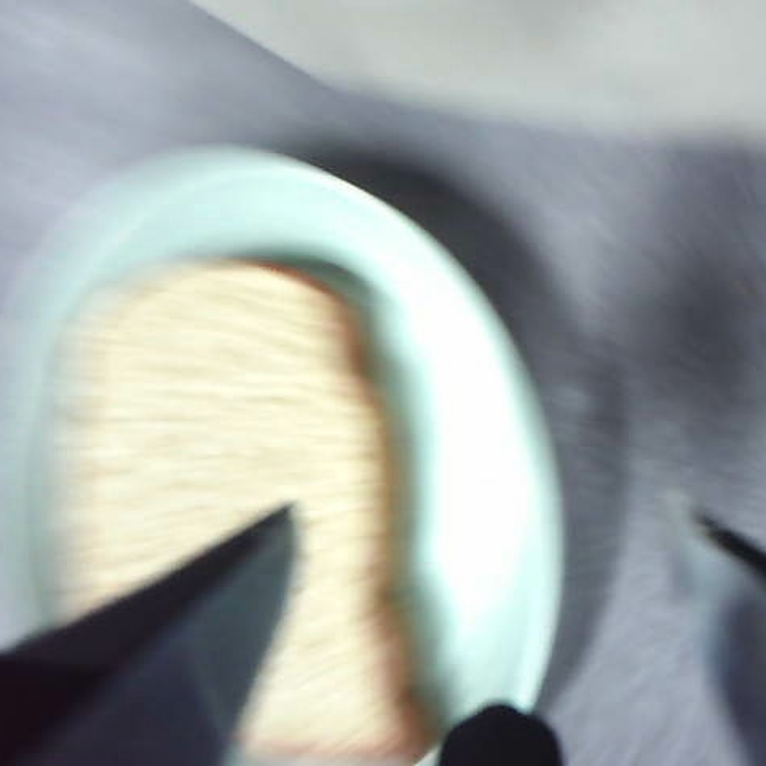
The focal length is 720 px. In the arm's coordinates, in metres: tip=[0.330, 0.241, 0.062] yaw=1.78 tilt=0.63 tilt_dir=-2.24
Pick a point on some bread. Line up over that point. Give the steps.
Bread: at (222, 481)
Where the gripper would land: (571, 503)
Error right in the image ≈ -0.093 m
Error up in the image ≈ 0.003 m
Image right, in the arm's axes = (cos(yaw), sin(yaw)) = (cos(1.78), sin(1.78)) = (-0.208, 0.978)
Image up, in the arm's axes = (-sin(yaw), cos(yaw)) = (-0.978, -0.208)
Move = error right × image right + error up × image up = -0.093 × (-0.208, 0.978) + 0.003 × (-0.978, -0.208) = (0.016, -0.092) m
New position = tip + move = (0.330, 0.241) + (0.016, -0.092) = (0.346, 0.149) m
Length of the move = √(0.016² + (-0.092)²) = 0.093 m
Lined up to begin with (within 0.02 m)? 0.093 ≥ 0.02, so no
